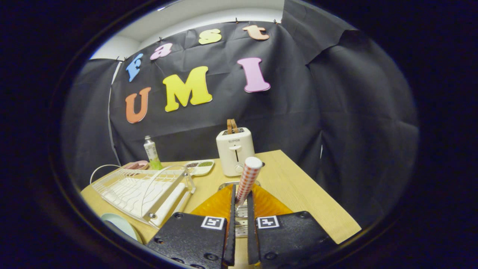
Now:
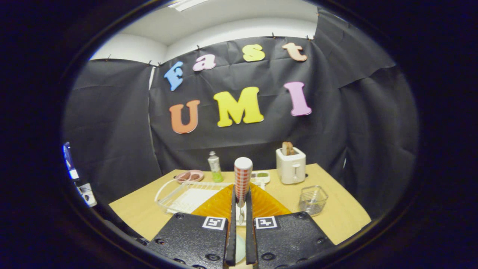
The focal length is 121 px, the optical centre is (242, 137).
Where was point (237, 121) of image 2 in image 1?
[184, 103]
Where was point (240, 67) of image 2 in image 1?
[193, 50]
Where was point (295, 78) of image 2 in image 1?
[252, 54]
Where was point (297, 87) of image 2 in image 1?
[252, 63]
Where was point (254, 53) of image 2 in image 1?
[210, 37]
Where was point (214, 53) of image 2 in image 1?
[173, 42]
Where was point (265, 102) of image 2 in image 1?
[215, 81]
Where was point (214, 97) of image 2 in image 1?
[163, 81]
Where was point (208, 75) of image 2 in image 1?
[161, 62]
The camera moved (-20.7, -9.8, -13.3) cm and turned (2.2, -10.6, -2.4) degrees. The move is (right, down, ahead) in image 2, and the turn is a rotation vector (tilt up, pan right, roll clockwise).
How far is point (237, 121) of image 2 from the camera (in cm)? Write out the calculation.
In image 1: (184, 103)
Lens distortion: too large to triangulate
Depth ≈ 88.8 cm
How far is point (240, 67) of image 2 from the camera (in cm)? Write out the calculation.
In image 1: (193, 50)
Lens distortion: too large to triangulate
Depth ≈ 83.8 cm
